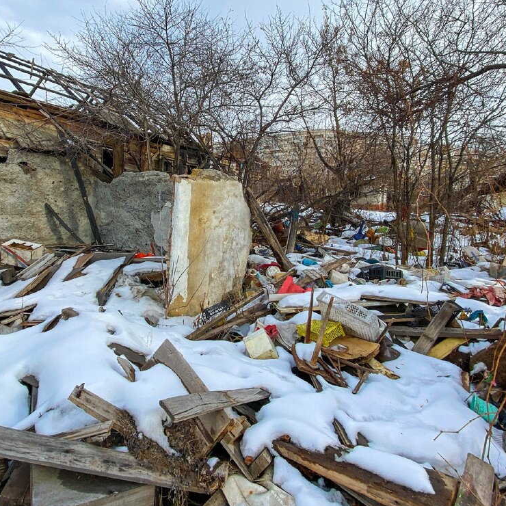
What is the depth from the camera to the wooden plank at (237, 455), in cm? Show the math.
Edges: (223, 435), (252, 480)
Actual size across the view ≈ 32.7 cm
Apparent size = √((252 − 223)² + (480 − 435)²) = 54 px
Focal length ≈ 370 px
Distance = focal length × actual size / apparent size = 370 × 32.7 / 54 = 224.1 cm
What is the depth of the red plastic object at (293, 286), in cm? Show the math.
Edges: (277, 291), (306, 290)
Actual size across the view ≈ 38.4 cm
Apparent size = √((306 − 277)² + (291 − 290)²) = 29 px
Distance = focal length × actual size / apparent size = 370 × 38.4 / 29 = 489.9 cm
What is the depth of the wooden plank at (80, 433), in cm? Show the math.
Edges: (53, 437), (112, 421)
Actual size across the view ≈ 36.8 cm
Apparent size = √((112 − 53)² + (437 − 421)²) = 61 px
Distance = focal length × actual size / apparent size = 370 × 36.8 / 61 = 223.2 cm
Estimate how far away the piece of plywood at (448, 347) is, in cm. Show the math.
Edges: (428, 355), (468, 340)
Actual size across the view ≈ 42.2 cm
Apparent size = √((468 − 428)² + (355 − 340)²) = 43 px
Distance = focal length × actual size / apparent size = 370 × 42.2 / 43 = 363.1 cm
